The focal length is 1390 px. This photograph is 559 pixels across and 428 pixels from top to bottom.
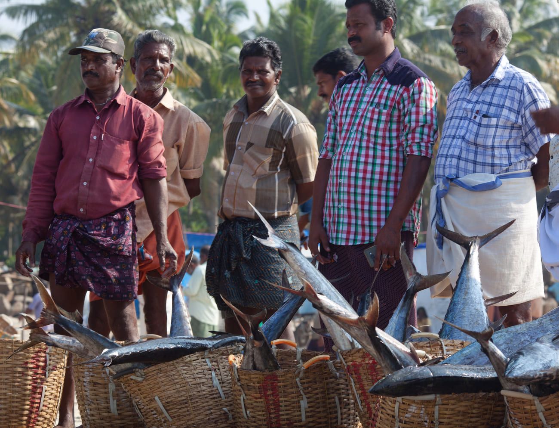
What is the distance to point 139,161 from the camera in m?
8.38

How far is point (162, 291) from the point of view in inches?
368

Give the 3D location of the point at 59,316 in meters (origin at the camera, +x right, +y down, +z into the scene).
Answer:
(-1.17, 0.54, 7.38)

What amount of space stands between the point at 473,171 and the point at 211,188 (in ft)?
157

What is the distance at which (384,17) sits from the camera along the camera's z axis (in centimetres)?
828

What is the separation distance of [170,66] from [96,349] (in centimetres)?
314

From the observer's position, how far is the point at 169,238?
9578mm

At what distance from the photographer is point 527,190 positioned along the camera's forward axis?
7.82 m

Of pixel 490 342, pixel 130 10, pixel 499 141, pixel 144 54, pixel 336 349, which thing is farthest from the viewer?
pixel 130 10

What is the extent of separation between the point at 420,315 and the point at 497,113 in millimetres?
17617

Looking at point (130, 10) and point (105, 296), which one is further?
point (130, 10)

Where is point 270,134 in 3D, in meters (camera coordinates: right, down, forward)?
(-0.06, -0.54, 9.42)

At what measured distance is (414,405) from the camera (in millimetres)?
4957

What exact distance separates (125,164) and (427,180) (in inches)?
1727

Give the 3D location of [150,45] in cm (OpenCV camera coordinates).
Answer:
(-89, -116, 959)

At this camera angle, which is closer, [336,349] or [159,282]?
[336,349]

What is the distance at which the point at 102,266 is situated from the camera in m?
7.91

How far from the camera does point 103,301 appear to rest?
28.7ft

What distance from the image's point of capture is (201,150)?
986 cm

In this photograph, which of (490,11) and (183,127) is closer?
(490,11)

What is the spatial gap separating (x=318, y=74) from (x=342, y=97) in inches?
104

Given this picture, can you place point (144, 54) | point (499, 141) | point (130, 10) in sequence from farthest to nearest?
point (130, 10)
point (144, 54)
point (499, 141)

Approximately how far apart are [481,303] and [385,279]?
1585 mm
